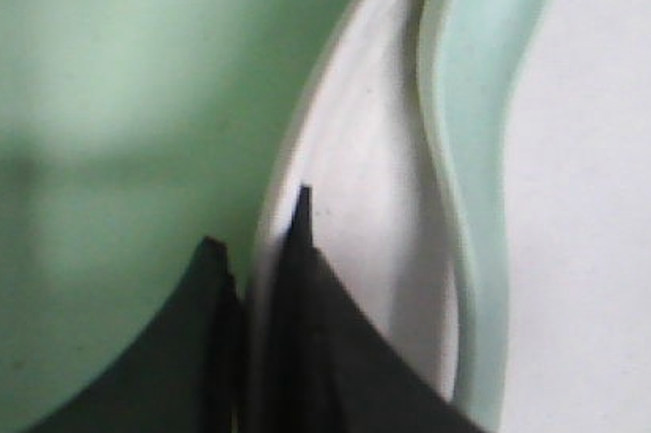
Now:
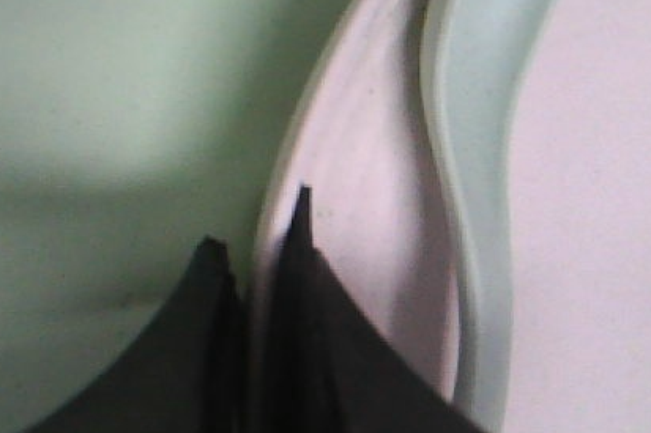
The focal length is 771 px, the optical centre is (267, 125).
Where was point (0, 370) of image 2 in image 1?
hidden
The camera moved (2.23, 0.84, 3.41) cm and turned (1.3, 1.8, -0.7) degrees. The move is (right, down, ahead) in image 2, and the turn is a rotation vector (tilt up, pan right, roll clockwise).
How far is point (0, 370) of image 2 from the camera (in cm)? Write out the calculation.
In image 1: hidden, so can't triangulate
Estimated depth ~ 11.8 cm
